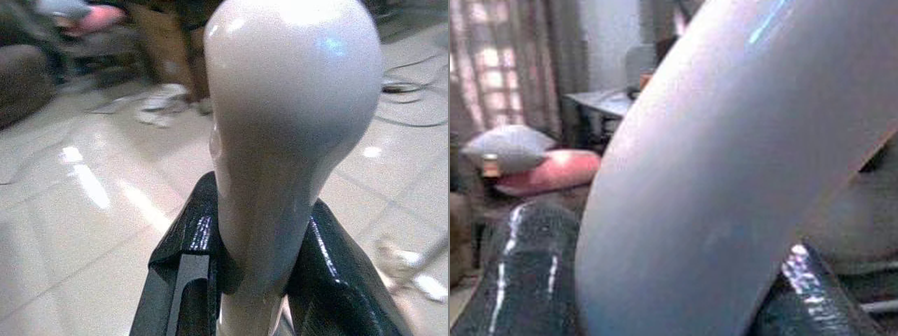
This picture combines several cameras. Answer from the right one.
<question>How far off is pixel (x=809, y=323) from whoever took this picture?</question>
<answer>I'd estimate 6.5 cm.</answer>
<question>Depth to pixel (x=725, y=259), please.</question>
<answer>That's 6.6 cm.</answer>
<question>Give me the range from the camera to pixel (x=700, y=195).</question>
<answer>Roughly 6.5 cm from the viewpoint.</answer>
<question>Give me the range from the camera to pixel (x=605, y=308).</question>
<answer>Estimated at 6.9 cm.</answer>
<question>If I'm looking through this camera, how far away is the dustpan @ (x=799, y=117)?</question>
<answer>Estimated at 6.4 cm.</answer>
